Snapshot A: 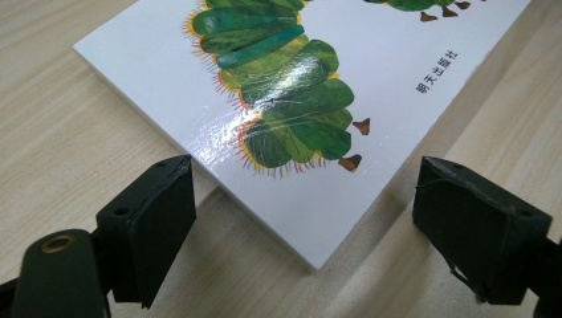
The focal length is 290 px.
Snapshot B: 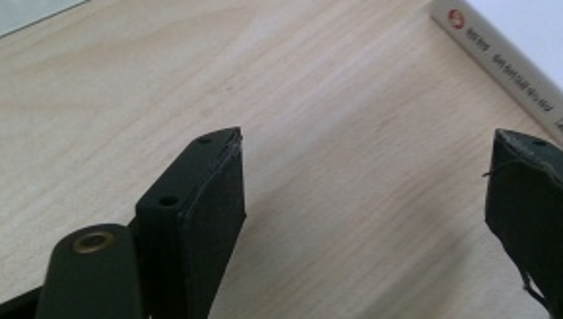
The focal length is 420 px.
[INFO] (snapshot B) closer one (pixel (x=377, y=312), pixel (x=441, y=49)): pixel (x=377, y=312)
